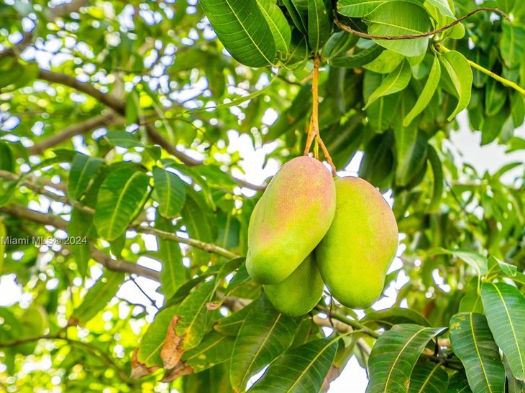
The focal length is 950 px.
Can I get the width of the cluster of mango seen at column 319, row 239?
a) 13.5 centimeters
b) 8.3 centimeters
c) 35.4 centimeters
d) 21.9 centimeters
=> a)
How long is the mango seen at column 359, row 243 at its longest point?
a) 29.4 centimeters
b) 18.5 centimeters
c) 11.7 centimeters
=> c)
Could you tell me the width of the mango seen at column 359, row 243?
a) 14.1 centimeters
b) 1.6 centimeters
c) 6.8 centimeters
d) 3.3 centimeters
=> c)
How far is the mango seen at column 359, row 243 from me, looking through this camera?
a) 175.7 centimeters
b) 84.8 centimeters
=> b)
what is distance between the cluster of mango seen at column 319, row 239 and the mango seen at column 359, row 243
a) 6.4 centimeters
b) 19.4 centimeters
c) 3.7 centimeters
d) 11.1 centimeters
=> c)
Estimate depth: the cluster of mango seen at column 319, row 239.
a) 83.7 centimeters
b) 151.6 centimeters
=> a)
